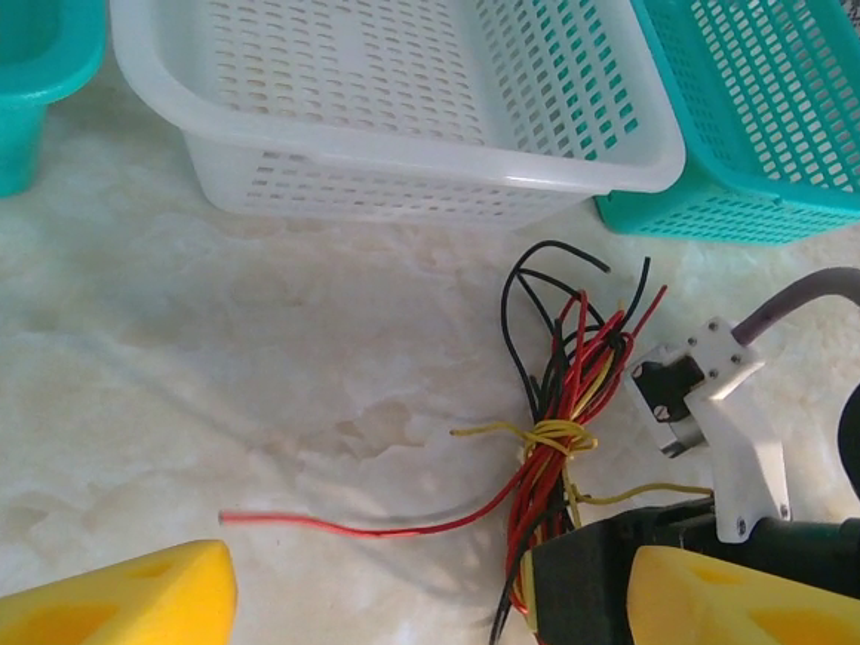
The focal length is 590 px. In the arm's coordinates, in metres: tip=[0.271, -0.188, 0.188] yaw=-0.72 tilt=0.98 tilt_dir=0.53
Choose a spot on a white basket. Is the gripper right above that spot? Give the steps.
White basket: at (452, 111)
Going straight down, the gripper lands at: (247, 612)
Gap right in the picture: about 0.087 m
Gap up in the picture: about 0.306 m
Picture right, in the arm's axes = (cos(yaw), sin(yaw)) = (cos(-0.72), sin(-0.72)) = (0.752, -0.659)
Picture up, in the arm's axes = (-sin(yaw), cos(yaw)) = (0.659, 0.752)
Move = gap right * picture right + gap up * picture up = 0.087 * (0.752, -0.659) + 0.306 * (0.659, 0.752) = (0.267, 0.173) m
Target = tip + move = (0.271, -0.188) + (0.267, 0.173) = (0.538, -0.015) m
Length of the move = sqrt(0.267^2 + 0.173^2) = 0.318 m
Lined up (within 0.02 m)? 0.318 >= 0.02, so no
